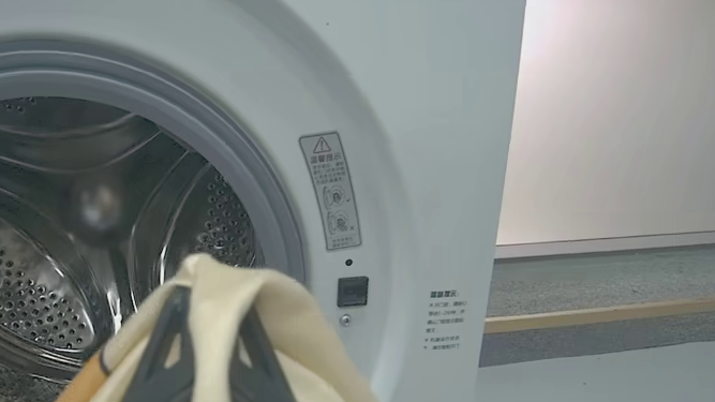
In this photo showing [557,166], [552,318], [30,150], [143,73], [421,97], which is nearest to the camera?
[143,73]

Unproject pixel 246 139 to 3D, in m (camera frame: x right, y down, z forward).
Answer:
(-0.070, -0.039, 0.333)

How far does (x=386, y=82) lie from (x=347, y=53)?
3.0cm

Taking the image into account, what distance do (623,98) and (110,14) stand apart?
5.235 feet

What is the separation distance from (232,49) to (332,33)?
60 millimetres

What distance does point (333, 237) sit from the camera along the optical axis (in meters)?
0.370

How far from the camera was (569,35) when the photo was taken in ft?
5.036

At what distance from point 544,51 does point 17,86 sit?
4.733ft

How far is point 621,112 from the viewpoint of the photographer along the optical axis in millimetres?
1645

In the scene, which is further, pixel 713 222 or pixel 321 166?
pixel 713 222

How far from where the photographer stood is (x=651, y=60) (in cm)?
162.9

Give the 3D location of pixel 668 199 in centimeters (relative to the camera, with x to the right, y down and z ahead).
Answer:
(88.3, 0.3, 177.1)

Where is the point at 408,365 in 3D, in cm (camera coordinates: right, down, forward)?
(3.6, 11.9, 39.5)

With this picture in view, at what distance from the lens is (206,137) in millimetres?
318

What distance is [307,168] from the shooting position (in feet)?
1.156

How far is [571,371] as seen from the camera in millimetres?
1292

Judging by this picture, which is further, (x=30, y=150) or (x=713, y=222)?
(x=713, y=222)

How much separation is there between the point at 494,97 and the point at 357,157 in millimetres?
93

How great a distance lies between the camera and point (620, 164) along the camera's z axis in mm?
1690

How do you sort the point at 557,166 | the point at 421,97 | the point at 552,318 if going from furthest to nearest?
the point at 557,166 → the point at 552,318 → the point at 421,97

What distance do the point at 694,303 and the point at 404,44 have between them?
1.376 m

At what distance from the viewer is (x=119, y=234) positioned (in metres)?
0.625

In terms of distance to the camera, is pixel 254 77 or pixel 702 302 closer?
pixel 254 77
